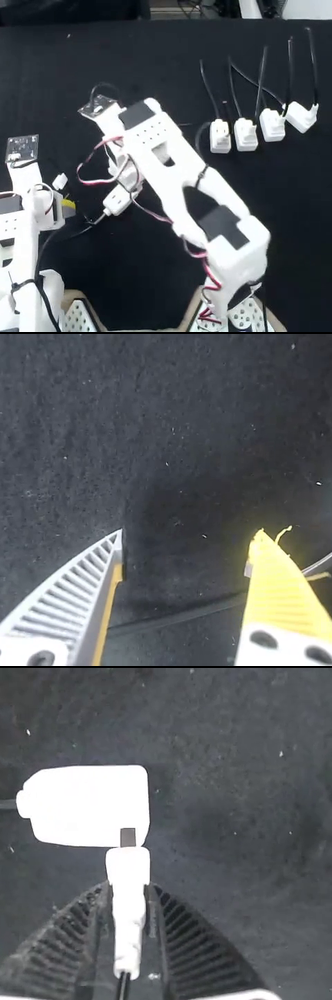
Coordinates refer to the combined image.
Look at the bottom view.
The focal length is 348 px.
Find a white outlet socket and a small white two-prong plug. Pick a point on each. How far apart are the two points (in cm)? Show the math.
White outlet socket: at (88, 805), depth ≈ 13.9 cm
Small white two-prong plug: at (128, 898), depth ≈ 12.1 cm
Difference in the image plane ≈ 3.9 cm
Depth difference = 13.9 - 12.1 = 1.8 cm
Straight-line distance = √(difference in the image plane² + depth difference²) = √(3.9² + 1.8²) = 4.3 cm
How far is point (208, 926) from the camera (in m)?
0.10
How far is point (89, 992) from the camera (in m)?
0.09
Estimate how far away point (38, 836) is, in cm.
15.1
